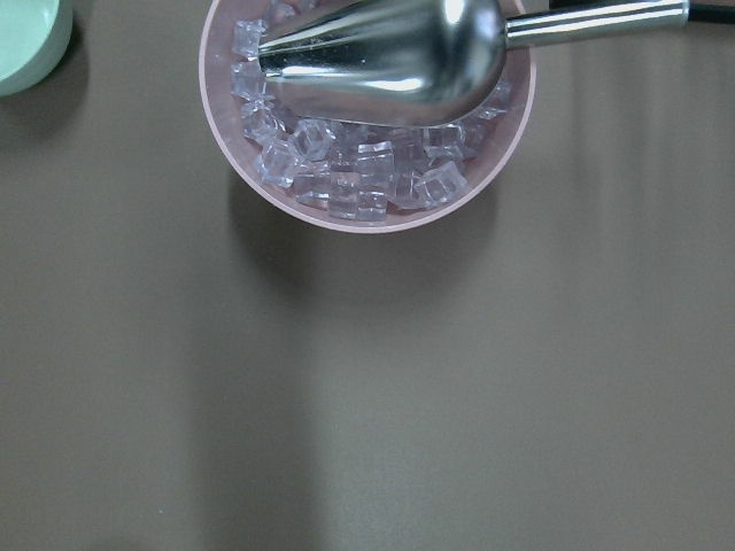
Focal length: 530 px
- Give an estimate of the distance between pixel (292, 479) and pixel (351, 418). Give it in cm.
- 6.2 centimetres
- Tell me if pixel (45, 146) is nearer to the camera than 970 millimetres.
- yes
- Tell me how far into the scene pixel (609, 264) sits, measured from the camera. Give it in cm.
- 40.2 centimetres
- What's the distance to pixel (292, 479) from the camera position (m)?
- 0.391 metres
